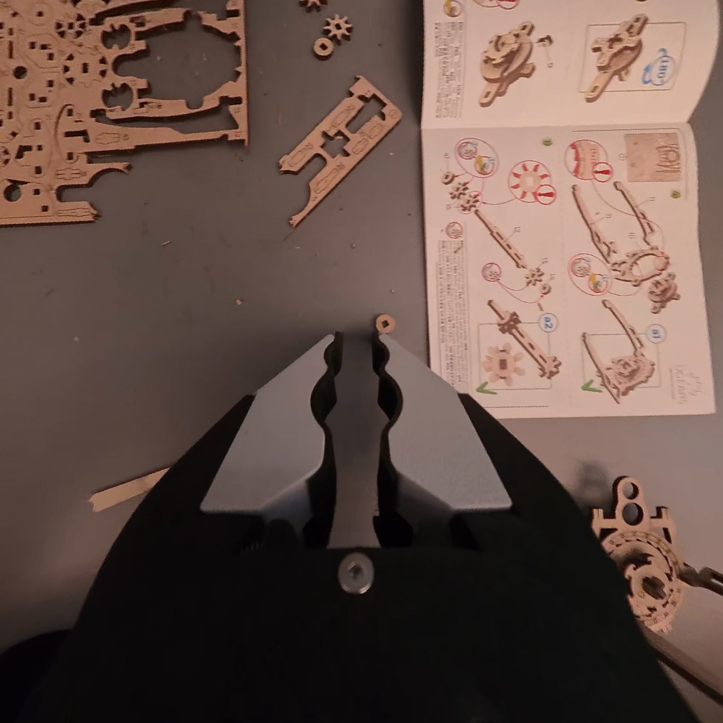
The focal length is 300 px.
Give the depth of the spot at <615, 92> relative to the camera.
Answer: 15.5 centimetres
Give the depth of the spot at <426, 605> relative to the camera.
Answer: 4.6 centimetres
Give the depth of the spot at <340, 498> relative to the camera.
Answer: 15.2 centimetres
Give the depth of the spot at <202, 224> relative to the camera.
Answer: 16.0 centimetres
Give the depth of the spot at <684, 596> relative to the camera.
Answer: 14.8 centimetres
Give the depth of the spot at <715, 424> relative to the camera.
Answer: 15.4 centimetres
